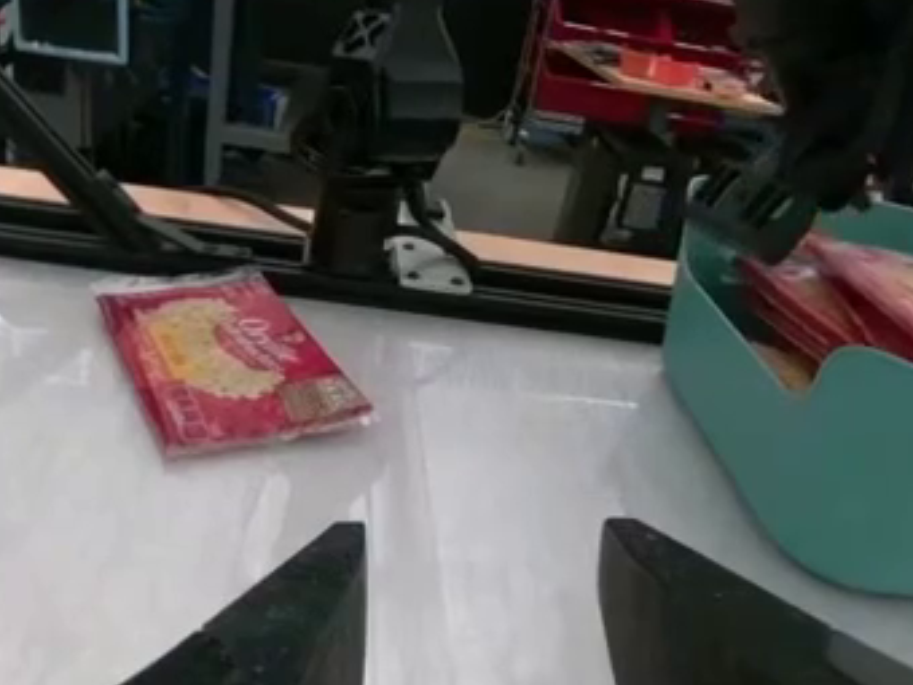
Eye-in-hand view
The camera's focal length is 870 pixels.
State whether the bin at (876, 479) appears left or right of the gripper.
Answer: Easy: right.
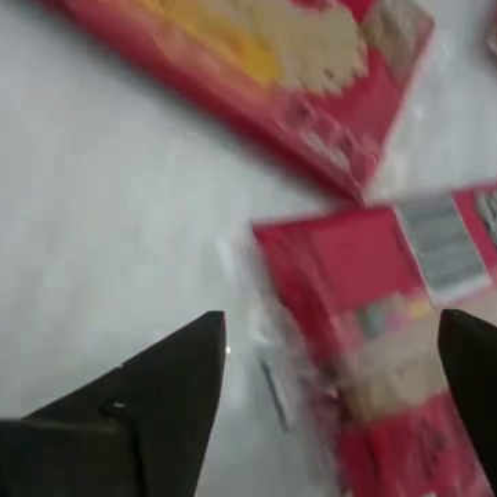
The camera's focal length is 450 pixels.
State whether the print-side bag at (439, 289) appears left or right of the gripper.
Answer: Easy: right.
